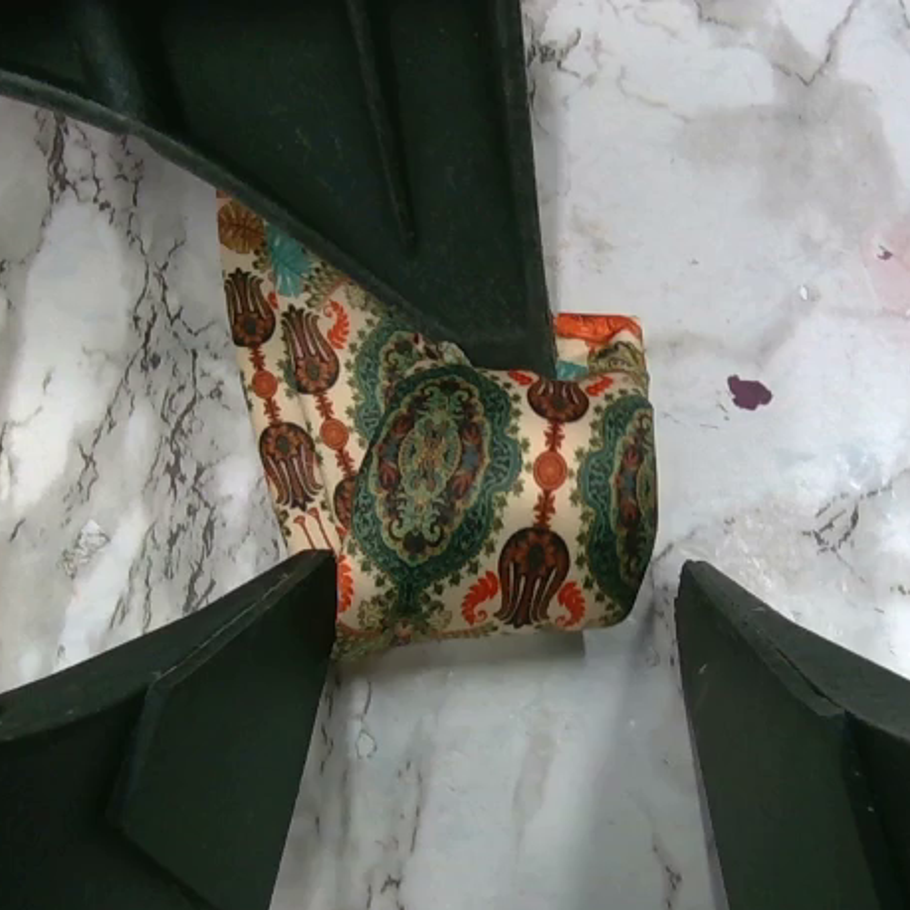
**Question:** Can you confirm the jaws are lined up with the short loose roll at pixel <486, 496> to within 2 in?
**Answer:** Yep.

